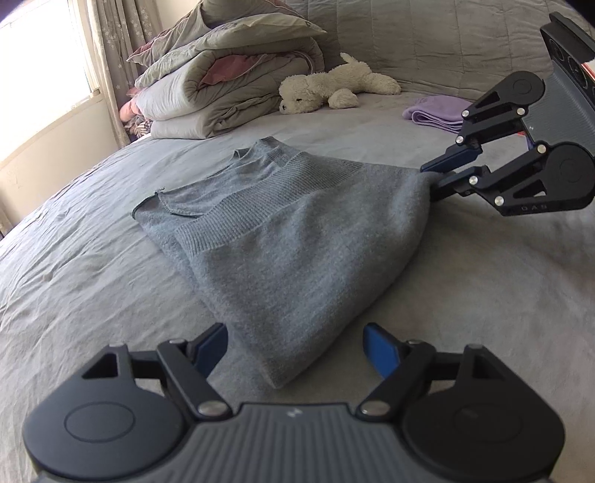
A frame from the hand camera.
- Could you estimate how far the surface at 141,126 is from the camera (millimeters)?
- Approximately 1598 millimeters.
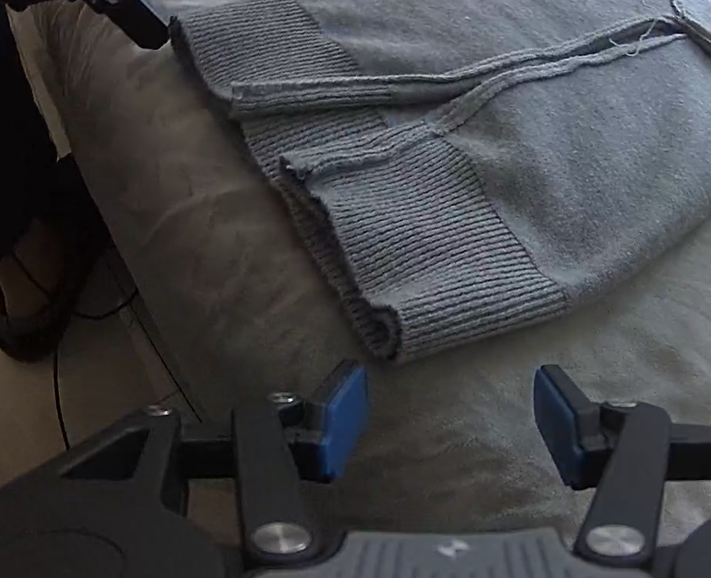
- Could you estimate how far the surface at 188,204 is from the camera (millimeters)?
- Approximately 219 millimeters.
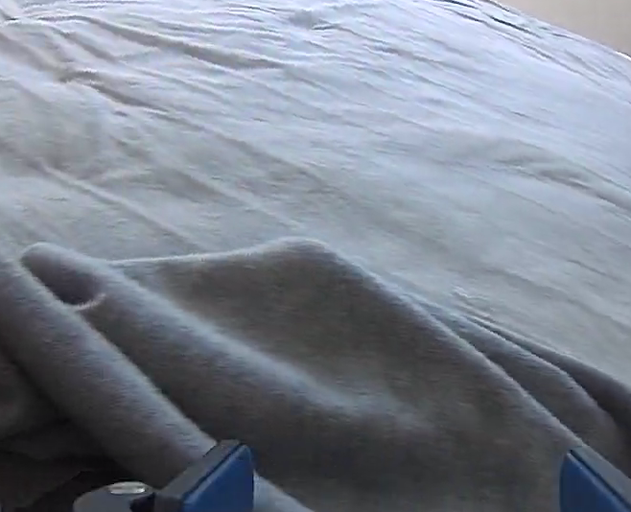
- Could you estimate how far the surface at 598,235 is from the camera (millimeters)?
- Approximately 499 millimeters.
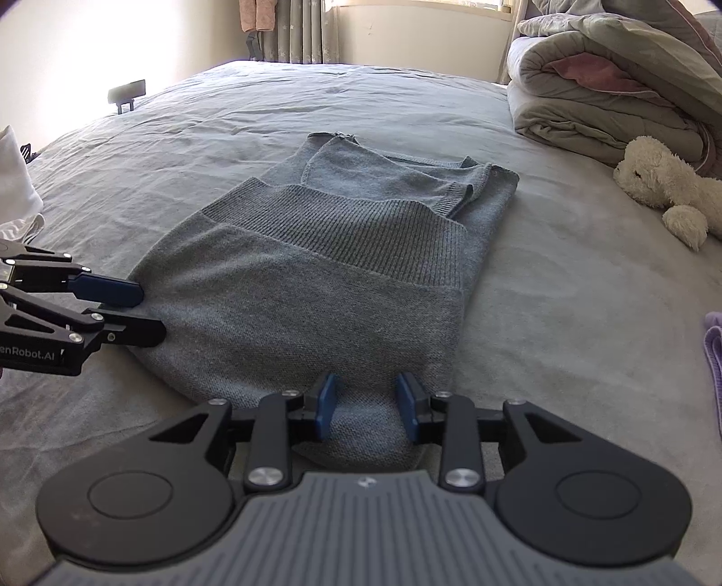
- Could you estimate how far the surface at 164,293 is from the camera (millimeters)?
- Approximately 199 millimeters.
